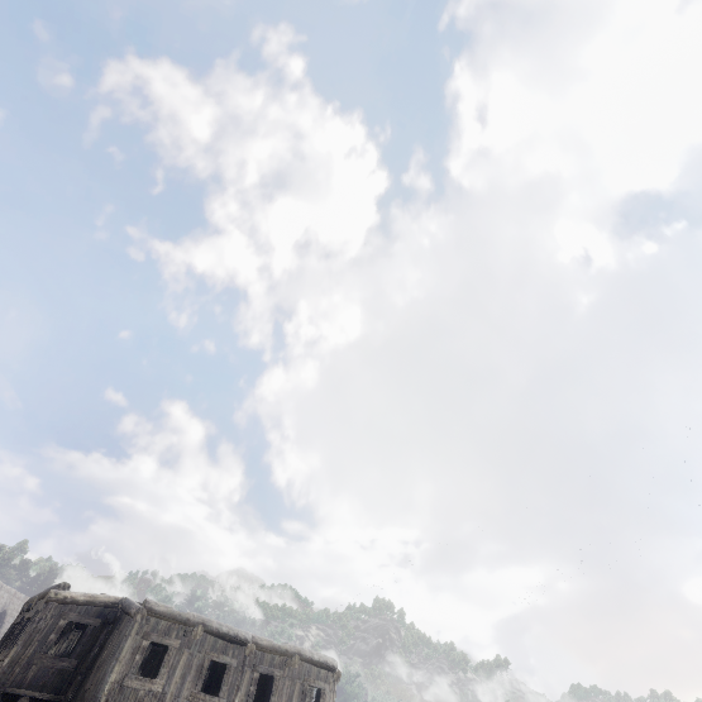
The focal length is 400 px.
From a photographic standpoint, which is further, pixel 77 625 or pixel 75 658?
pixel 77 625

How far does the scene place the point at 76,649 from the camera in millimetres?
14054

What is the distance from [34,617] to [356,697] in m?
76.7

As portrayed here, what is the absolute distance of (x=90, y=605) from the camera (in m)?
14.9

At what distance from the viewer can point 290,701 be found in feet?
51.1

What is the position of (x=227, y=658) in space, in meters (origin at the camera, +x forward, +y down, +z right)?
(14.86, 11.31, -4.50)

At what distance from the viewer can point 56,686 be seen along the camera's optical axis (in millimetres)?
13358

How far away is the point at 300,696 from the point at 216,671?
11.5ft

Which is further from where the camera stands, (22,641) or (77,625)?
(77,625)

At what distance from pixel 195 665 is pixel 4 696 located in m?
6.56

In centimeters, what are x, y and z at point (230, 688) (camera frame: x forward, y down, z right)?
(1455, 1217, -427)

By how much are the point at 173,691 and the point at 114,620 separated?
3482 millimetres

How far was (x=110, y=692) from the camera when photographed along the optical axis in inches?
490

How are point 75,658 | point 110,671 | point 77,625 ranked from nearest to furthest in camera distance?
point 110,671
point 75,658
point 77,625

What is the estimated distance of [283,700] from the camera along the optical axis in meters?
15.5

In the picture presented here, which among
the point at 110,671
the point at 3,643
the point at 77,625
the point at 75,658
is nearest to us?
the point at 110,671

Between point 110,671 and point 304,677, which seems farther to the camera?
point 304,677

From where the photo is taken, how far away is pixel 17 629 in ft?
49.8

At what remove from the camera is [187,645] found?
1434 cm

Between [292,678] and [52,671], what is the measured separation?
27.2 feet

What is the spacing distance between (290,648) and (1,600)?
1355 inches

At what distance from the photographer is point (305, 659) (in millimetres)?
16657

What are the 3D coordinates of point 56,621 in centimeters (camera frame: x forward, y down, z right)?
(1411, 934, -1007)
